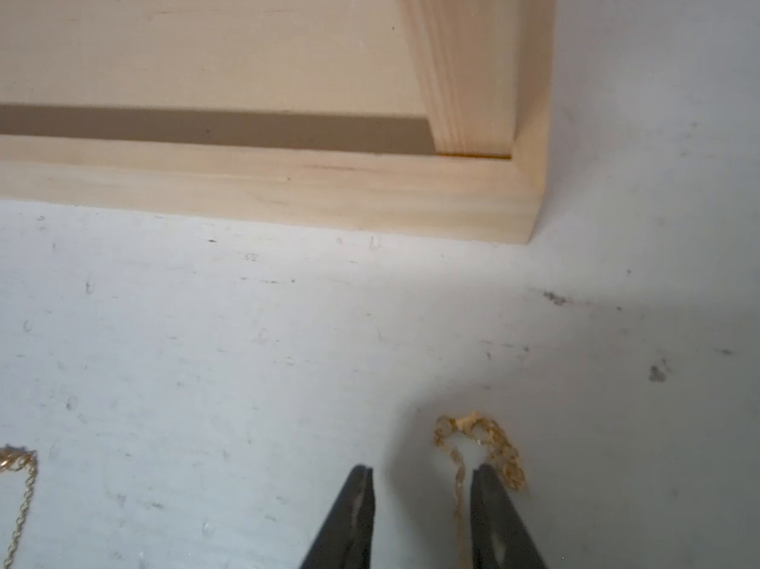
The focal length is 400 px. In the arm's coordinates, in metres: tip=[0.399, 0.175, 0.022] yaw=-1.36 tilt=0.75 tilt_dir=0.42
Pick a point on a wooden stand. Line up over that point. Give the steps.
Wooden stand: pixel (289, 61)
Spot straight below the gripper: (429, 477)
Error right in the picture ≈ -0.046 m
Error up in the picture ≈ 0.118 m
Picture right, in the arm's axes = (cos(yaw), sin(yaw)) = (cos(-1.36), sin(-1.36)) = (0.209, -0.978)
Picture up, in the arm's axes = (-sin(yaw), cos(yaw)) = (0.978, 0.209)
Move = error right * picture right + error up * picture up = -0.046 * (0.209, -0.978) + 0.118 * (0.978, 0.209) = (0.106, 0.070) m
New position = tip + move = (0.399, 0.175) + (0.106, 0.070) = (0.505, 0.245) m
Length of the move = sqrt(0.106^2 + 0.070^2) = 0.127 m
Already lined up (within 0.02 m)? 0.127 >= 0.02, so no
